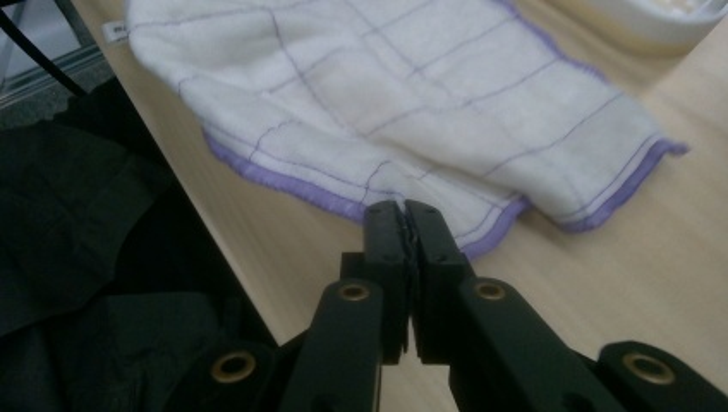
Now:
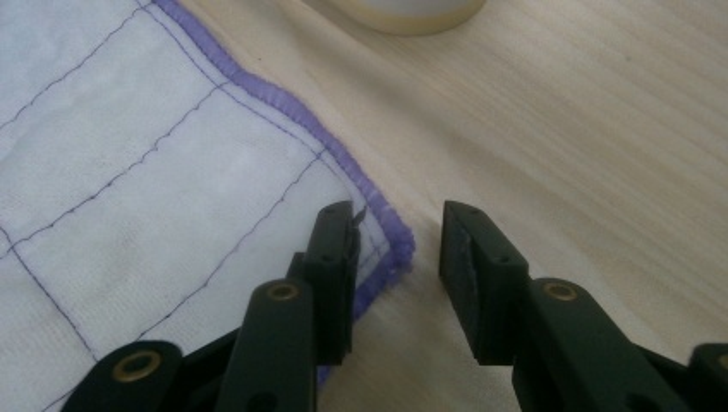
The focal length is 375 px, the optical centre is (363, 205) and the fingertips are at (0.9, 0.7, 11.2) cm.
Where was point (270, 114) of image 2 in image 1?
[587, 74]
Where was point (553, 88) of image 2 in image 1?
out of view
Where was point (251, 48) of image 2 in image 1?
[567, 47]
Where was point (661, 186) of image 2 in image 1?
out of view
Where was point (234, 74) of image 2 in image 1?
[563, 56]
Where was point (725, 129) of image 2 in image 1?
out of view
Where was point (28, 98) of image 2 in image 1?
[452, 46]
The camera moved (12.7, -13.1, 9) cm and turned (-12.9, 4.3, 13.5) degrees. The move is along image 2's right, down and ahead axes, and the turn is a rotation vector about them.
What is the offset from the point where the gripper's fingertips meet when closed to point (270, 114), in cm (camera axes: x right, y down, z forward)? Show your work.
Match in image 1: (587, 74)
Lens distortion: small
With the camera's turn undone = (587, 74) rotated by (12.9, -4.3, -13.5) degrees = (527, -75)
Disparity in x = 527 - 270 = 257 px
Pixels from centre = 527 - 363 = 164 px
Depth = (focal length × move right - pixels from centre × move ahead) / disparity = (375 × 12.7 - 164 × 9) / 257 = (4762.5 - 1476) / 257 = 3286.5 / 257 = 12.8 cm
Right of the camera = (x - centre x) × depth / focal length = (270 - 363) × 12.8 / 375 = -3.2 cm
Down from the camera = (y - centre y) × depth / focal length = (114 - 205) × 12.8 / 375 = -3.1 cm
From the fingertips = (right, down, depth) - fingertips = (-3.2, -3.1, 12.8) - (0.9, 0.7, 11.2) = (-4.1, -3.8, 1.6) cm
Between the fingers? no
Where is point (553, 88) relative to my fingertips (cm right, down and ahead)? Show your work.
Match in image 1: out of view, so can't triangulate
Estimated depth ≈ 12.9 cm
Right of the camera = (x - centre x) × depth / focal length = (553 - 363) × 12.9 / 375 = 6.5 cm
Down from the camera = (y - centre y) × depth / focal length = (88 - 205) × 12.9 / 375 = -4.0 cm
From the fingertips = (right, down, depth) - fingertips = (6.5, -4.0, 12.9) - (0.9, 0.7, 11.2) = (5.6, -4.7, 1.7) cm
Between the fingers? no
